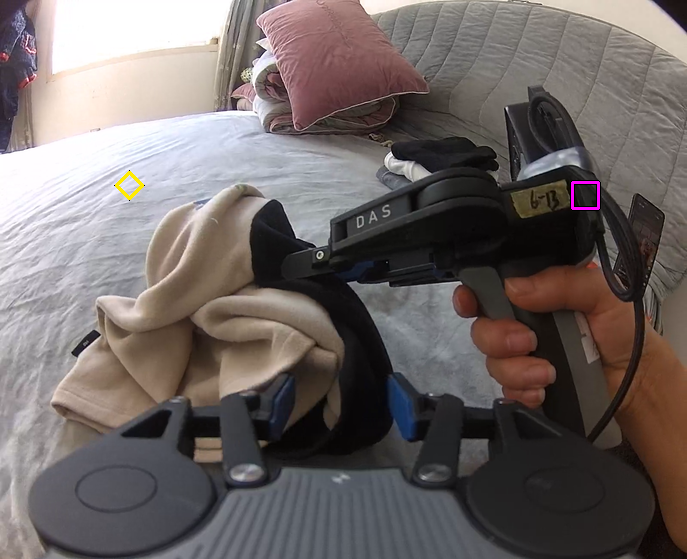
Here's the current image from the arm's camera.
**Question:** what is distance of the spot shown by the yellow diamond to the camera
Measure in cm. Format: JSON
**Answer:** {"answer_cm": 49.5}

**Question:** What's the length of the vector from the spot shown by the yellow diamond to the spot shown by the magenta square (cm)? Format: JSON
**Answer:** {"answer_cm": 67.3}

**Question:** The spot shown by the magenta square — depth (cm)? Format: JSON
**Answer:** {"answer_cm": 9.4}

